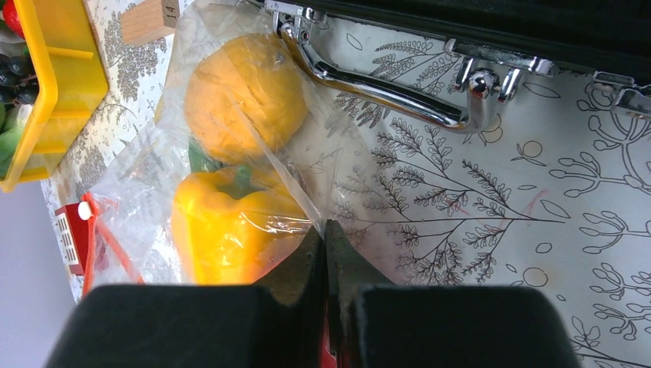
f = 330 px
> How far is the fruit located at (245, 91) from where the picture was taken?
Approximately 16.9 centimetres.
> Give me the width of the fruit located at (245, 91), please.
Approximately 6.8 centimetres.
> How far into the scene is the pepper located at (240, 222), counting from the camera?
Approximately 16.2 centimetres.
